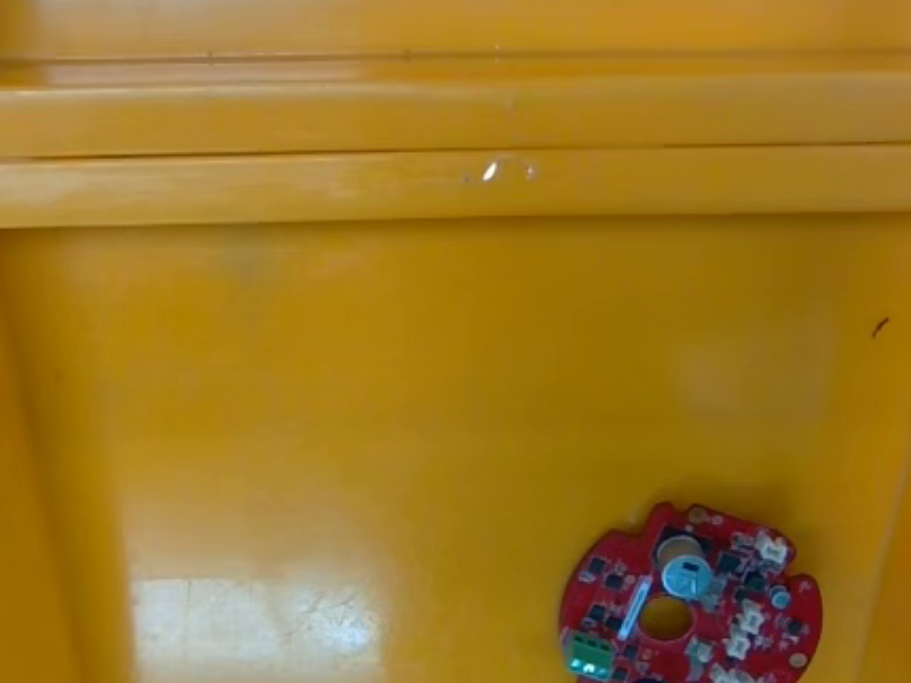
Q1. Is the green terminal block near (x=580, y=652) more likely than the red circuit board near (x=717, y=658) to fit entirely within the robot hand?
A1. yes

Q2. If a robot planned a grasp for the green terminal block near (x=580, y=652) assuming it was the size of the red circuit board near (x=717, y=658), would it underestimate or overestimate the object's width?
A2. overestimate

